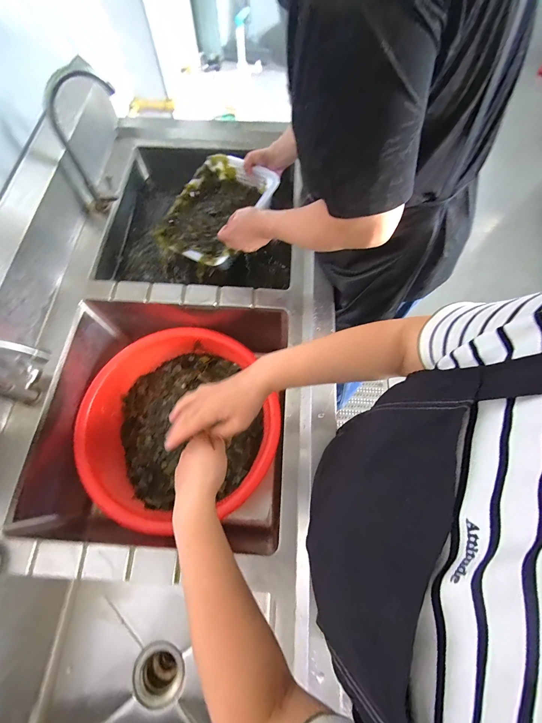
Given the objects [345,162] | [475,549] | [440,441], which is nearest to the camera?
[475,549]

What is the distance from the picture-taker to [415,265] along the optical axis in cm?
57.1

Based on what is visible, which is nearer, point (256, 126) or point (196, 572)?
point (196, 572)

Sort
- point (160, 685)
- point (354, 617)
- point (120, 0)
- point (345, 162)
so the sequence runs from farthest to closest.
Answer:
point (120, 0) → point (160, 685) → point (345, 162) → point (354, 617)

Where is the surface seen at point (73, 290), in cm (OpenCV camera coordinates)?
(-51.0, -18.3, 76.3)

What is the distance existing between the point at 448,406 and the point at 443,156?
1.167 ft

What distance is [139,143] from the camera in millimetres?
878

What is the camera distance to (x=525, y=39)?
0.346 m

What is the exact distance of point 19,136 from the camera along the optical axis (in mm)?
626

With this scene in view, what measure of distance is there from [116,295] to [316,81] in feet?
1.913

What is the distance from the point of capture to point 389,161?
0.344m

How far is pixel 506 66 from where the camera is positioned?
0.357 meters

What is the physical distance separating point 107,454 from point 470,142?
924 millimetres

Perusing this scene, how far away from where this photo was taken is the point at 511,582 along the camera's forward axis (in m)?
0.150

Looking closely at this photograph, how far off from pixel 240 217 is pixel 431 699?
2.161 feet

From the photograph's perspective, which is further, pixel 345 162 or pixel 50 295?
pixel 50 295

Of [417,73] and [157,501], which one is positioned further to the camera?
[157,501]

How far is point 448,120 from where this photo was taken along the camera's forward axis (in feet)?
1.199

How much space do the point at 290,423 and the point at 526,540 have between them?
46.0 cm

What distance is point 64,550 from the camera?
1.703 feet

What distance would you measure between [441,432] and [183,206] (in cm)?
79.7

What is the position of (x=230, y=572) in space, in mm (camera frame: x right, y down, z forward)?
(-41, 210, 295)

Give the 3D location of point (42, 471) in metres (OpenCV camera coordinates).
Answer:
(-0.489, 0.236, 0.633)
